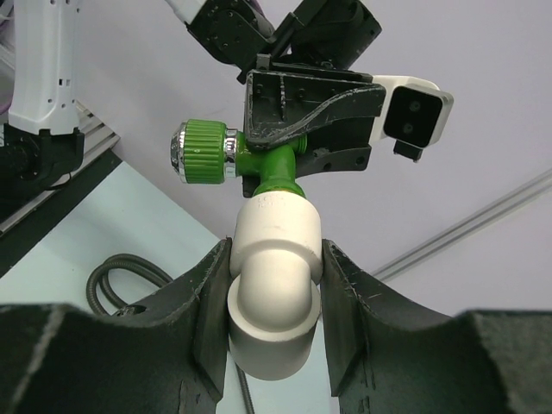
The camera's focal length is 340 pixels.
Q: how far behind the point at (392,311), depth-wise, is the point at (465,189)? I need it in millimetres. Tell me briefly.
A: 723mm, approximately.
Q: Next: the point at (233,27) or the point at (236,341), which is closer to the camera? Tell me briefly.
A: Should be the point at (236,341).
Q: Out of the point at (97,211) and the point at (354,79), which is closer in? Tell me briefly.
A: the point at (354,79)
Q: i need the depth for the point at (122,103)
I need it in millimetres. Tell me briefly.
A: About 731mm.
